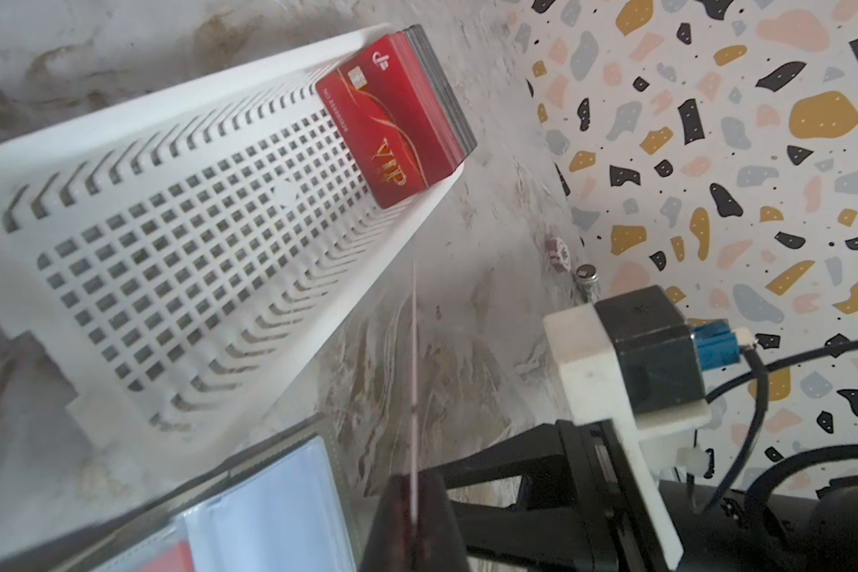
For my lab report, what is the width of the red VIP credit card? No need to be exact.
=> Around 0.07 metres across.
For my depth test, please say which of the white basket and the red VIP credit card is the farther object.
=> That would be the red VIP credit card.
